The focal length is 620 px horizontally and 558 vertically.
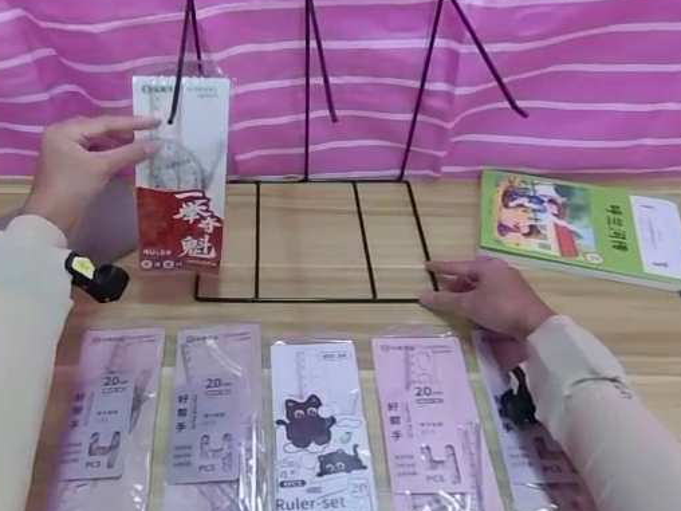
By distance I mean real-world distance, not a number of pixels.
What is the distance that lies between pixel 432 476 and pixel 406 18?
471mm

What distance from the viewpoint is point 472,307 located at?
1.982 ft

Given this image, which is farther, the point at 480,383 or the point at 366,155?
the point at 366,155

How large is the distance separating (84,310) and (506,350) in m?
0.42

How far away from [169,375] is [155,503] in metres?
0.13

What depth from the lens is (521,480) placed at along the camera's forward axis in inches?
21.48

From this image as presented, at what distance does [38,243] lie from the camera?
1.390 feet

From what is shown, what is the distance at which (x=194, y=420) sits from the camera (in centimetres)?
54.5

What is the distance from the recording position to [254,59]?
653 millimetres

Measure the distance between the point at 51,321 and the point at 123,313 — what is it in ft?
0.69

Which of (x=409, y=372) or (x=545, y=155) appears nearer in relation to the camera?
(x=409, y=372)

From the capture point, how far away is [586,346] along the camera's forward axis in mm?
503

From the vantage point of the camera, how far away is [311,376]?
0.59 meters

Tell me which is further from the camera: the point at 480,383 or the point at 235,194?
the point at 235,194

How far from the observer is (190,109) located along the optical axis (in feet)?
1.69

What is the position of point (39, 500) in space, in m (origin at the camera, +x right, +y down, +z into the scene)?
(-0.243, 0.221, 0.483)

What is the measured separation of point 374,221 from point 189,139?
0.29 meters

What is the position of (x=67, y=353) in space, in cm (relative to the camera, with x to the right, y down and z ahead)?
(-26.6, 10.8, 58.3)

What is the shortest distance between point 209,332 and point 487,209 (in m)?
0.36

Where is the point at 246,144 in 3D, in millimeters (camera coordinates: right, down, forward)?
(-113, -149, 741)

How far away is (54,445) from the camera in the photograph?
1.681 ft
